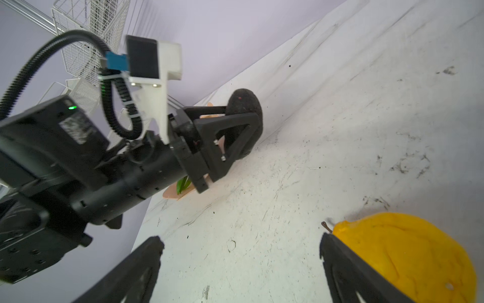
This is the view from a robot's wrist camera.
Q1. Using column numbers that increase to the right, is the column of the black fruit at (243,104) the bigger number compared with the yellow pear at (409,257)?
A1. No.

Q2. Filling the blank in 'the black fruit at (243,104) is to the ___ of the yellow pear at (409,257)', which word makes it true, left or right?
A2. Left.

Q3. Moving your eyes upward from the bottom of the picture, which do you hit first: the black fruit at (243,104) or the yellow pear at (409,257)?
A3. The yellow pear.

